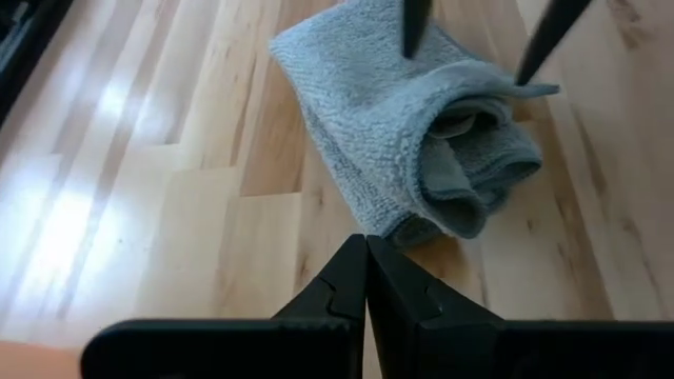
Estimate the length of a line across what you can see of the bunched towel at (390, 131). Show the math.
True span ~ 10.1 cm
Opposite edges: (349, 205), (445, 33)
Span in pixels = sqrt((445 - 349)**2 + (205 - 33)**2) = 197 px
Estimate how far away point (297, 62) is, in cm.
17.3
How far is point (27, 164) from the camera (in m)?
0.254
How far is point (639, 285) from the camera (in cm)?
13.1
